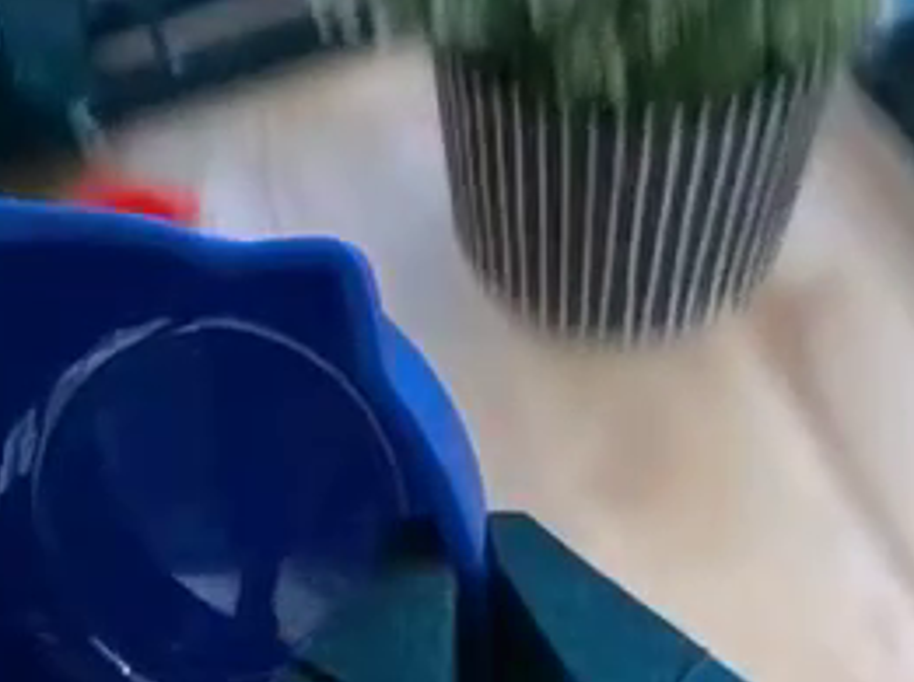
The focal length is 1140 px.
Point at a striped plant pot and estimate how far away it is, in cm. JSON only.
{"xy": [625, 204], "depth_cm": 35.5}
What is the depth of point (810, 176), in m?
0.456
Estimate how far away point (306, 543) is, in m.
0.121
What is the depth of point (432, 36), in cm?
31.0
